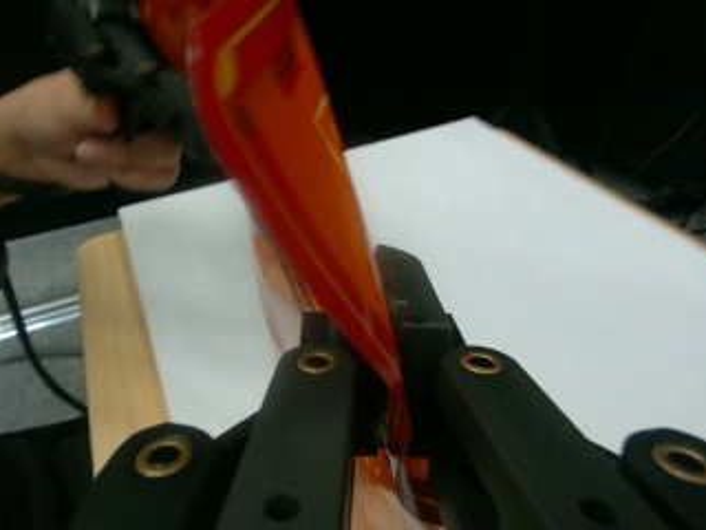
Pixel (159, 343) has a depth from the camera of 38.9 centimeters.
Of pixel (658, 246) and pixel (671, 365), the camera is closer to pixel (671, 365).
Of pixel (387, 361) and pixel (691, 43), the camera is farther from pixel (691, 43).
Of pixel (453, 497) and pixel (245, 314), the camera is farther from pixel (245, 314).
